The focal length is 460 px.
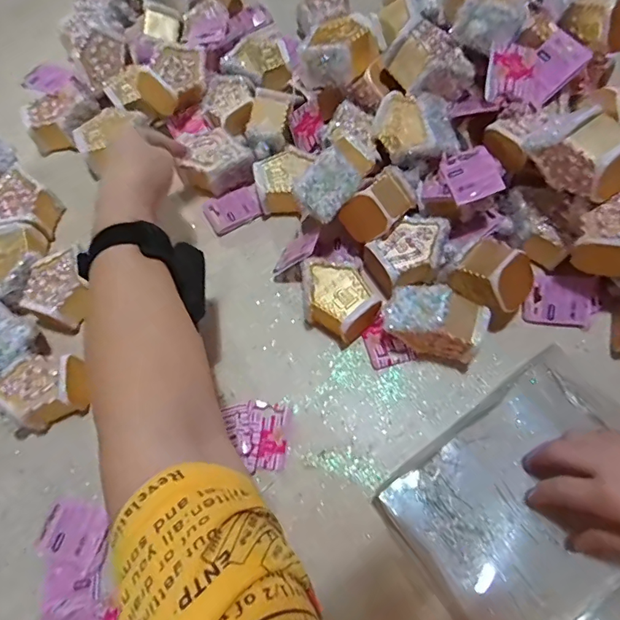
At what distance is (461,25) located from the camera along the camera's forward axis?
1.436 ft

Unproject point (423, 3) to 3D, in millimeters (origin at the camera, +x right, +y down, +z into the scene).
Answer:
(115, -312, 469)

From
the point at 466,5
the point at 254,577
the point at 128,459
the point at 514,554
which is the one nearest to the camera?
the point at 254,577

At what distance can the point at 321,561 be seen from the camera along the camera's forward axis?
39.2 centimetres

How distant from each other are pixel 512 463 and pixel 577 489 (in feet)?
0.240

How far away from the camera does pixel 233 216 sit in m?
0.522

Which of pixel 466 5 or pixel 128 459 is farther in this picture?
pixel 466 5

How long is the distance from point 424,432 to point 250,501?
23.9 cm

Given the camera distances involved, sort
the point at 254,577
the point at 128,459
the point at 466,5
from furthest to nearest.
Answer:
1. the point at 466,5
2. the point at 128,459
3. the point at 254,577

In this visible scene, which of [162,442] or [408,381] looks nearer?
[162,442]

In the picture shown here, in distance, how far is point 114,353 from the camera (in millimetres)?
265

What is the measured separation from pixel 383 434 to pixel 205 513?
25.0 centimetres

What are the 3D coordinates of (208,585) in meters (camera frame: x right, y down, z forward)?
(-0.042, 0.113, 0.188)

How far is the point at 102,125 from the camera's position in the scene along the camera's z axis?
547 mm

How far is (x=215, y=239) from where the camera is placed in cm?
52.3

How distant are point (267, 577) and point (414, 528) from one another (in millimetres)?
236

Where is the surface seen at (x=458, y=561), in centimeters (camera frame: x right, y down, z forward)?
(12.3, 20.9, 38.2)

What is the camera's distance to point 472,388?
0.436 metres

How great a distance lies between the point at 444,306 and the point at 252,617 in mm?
281

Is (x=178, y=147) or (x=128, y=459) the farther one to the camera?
(x=178, y=147)

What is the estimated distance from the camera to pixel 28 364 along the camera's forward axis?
0.433 m

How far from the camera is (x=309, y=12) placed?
1.899 feet

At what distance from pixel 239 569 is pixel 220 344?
0.967 feet
